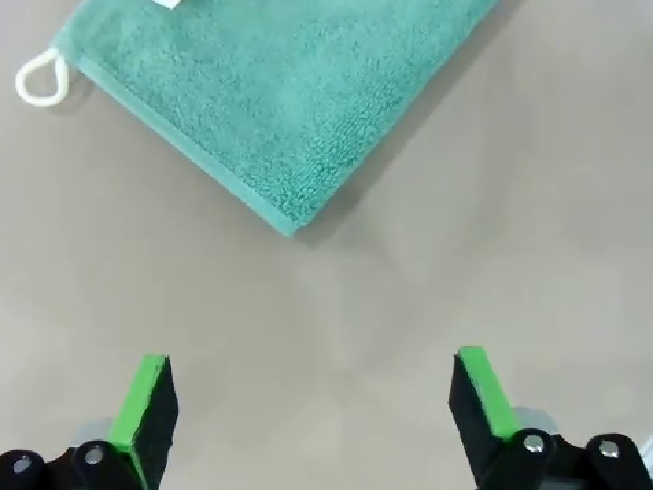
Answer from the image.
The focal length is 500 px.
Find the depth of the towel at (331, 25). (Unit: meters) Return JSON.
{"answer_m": 0.225}
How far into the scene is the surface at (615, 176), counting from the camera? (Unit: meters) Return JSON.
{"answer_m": 0.255}
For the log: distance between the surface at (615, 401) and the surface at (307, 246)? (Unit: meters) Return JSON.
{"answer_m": 0.220}
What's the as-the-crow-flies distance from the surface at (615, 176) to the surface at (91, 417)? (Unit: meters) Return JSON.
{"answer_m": 0.332}
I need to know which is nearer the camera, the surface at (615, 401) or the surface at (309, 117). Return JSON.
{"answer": "surface at (309, 117)"}
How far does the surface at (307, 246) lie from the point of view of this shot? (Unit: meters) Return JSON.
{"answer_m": 0.248}
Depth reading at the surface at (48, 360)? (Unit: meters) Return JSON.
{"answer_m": 0.245}
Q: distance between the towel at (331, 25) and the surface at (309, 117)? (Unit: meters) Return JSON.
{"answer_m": 0.048}
